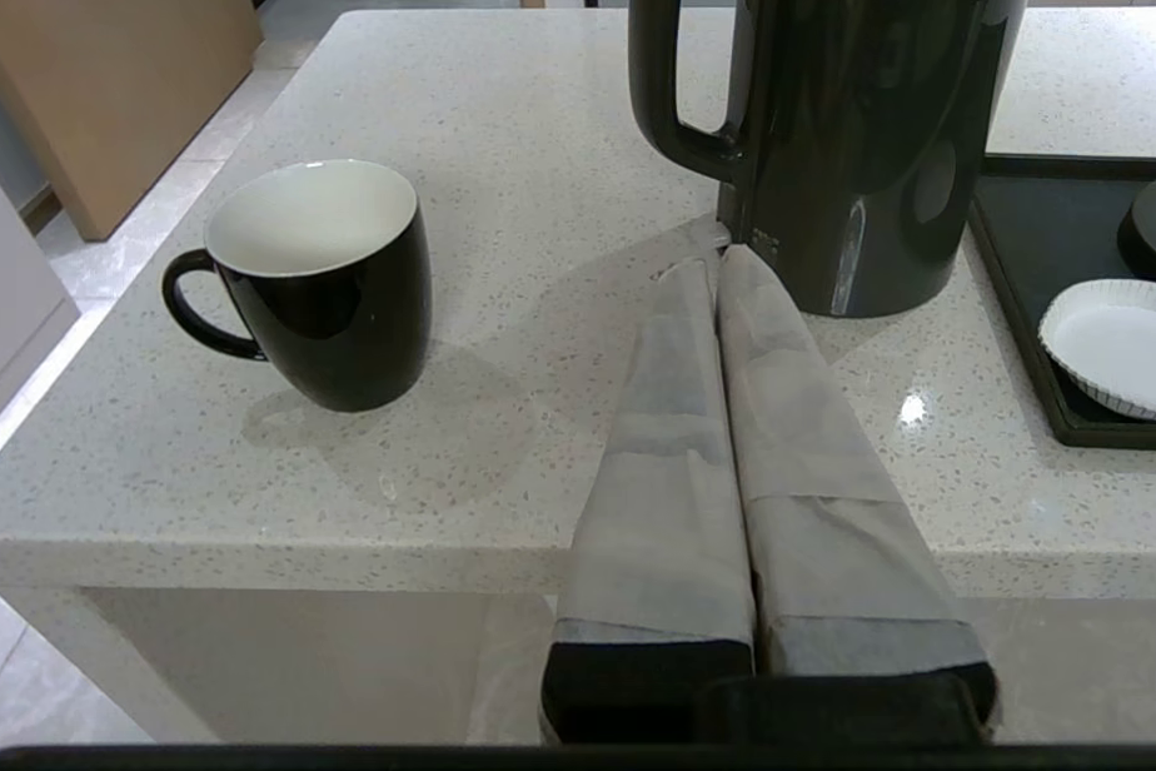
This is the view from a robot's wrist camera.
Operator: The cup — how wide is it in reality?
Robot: 0.098 m.
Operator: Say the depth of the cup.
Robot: 0.355 m.
